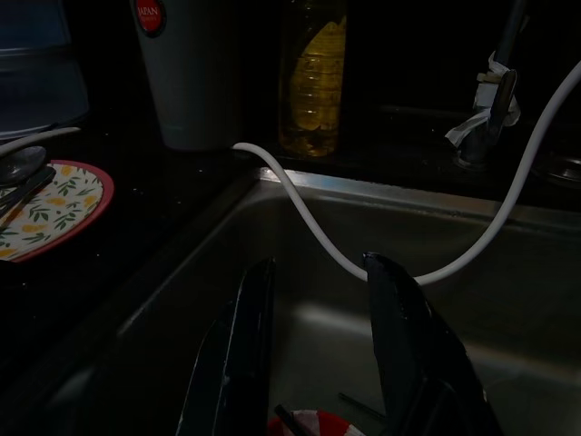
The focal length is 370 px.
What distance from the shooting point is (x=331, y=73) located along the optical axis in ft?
1.350

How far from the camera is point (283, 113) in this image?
45.5cm

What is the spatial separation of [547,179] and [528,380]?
221mm

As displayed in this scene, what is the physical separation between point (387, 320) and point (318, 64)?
37.6cm

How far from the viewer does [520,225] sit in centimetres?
36.6

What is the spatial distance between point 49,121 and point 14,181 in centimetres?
19.0

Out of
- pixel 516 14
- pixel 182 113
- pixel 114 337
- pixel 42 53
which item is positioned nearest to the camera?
pixel 114 337

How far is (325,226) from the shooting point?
429 mm

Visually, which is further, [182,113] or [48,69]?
[48,69]

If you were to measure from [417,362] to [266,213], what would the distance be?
0.362 metres

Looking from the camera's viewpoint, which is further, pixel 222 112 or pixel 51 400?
pixel 222 112

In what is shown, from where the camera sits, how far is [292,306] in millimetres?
488

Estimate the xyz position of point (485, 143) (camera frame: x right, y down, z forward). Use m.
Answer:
(0.196, -0.070, 0.364)

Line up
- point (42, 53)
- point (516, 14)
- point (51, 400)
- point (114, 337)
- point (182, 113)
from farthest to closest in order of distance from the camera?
point (42, 53) > point (182, 113) > point (516, 14) > point (114, 337) > point (51, 400)

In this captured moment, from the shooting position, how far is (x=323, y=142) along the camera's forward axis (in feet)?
1.469

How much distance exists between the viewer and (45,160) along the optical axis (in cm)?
39.4

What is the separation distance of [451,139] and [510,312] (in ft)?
0.667

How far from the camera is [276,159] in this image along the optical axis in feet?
1.479

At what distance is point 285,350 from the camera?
45.5 cm

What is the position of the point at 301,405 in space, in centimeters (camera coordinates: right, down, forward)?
(1.6, 20.8, 40.1)

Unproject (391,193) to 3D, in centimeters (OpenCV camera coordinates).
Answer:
(11.2, -2.2, 39.9)

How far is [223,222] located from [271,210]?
0.209 ft

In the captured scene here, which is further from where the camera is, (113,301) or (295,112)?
(295,112)
